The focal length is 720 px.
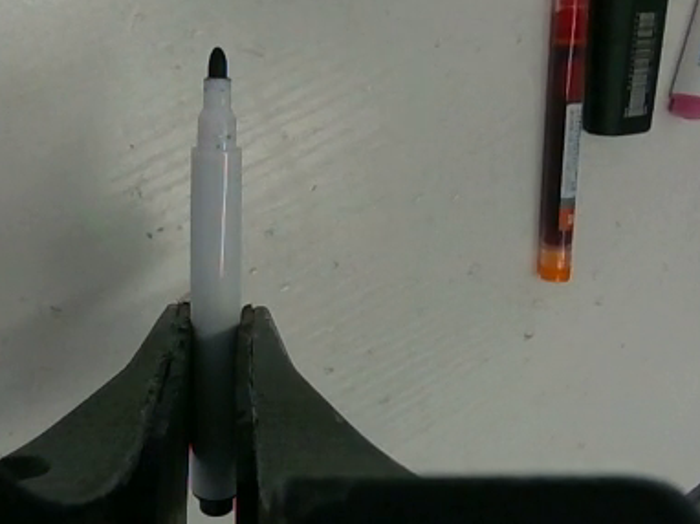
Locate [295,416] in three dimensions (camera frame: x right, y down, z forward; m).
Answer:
(-0.007, 0.019, 0.092)

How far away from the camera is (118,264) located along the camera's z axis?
0.176m

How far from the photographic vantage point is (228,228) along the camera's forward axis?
0.124 meters

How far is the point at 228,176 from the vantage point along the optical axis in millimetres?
123

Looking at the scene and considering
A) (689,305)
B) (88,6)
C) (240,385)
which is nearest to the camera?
(240,385)

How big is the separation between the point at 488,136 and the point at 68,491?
0.184 meters

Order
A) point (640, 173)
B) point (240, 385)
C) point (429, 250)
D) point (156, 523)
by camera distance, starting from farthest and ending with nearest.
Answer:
point (640, 173) → point (429, 250) → point (240, 385) → point (156, 523)

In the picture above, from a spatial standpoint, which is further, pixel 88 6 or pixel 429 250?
pixel 429 250

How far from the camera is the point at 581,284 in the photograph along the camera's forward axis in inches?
10.26

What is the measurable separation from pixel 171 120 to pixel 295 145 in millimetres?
36

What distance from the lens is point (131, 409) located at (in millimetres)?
91

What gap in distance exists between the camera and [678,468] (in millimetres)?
316

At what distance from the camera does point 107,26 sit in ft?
0.524

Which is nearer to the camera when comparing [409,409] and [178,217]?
[178,217]

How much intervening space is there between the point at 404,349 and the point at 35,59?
0.449 ft

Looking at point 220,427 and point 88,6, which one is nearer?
point 220,427

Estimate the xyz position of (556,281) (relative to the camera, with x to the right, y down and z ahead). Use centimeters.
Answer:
(6.7, 0.6, 24.4)

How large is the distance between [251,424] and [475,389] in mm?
168

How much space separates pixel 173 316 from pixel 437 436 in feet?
0.442

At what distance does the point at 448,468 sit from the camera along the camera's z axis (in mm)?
252

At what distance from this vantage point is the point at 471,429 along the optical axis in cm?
25.2

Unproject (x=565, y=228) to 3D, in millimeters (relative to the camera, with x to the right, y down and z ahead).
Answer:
(68, -11, 237)

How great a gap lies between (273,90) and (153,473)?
125 millimetres
